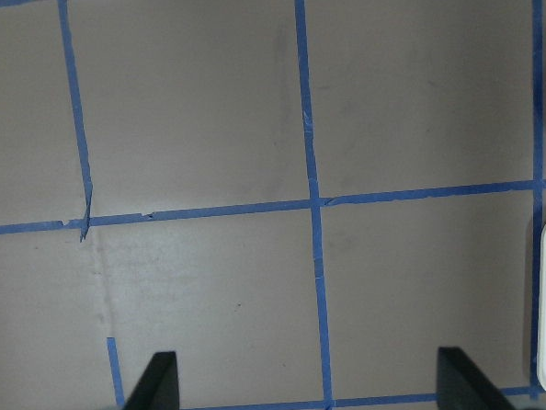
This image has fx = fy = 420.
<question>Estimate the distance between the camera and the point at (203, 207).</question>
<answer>0.468m</answer>
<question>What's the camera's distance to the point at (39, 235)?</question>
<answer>0.479m</answer>
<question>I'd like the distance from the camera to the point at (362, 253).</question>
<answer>0.470m</answer>
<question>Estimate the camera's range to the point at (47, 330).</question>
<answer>0.498m</answer>
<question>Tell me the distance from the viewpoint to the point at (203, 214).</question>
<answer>0.469m</answer>
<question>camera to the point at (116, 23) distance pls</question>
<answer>0.439m</answer>
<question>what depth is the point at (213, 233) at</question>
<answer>0.472m</answer>
